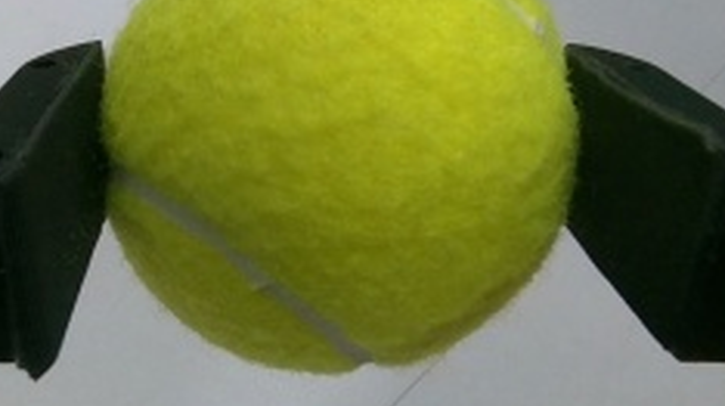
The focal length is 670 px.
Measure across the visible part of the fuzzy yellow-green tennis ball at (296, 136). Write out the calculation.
Actual span ~ 6.4 cm
Edges: (106, 136), (574, 136)
Span in pixels = 574 - 106 = 468 px
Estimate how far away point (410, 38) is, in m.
0.079
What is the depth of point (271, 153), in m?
0.079
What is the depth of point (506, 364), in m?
0.258
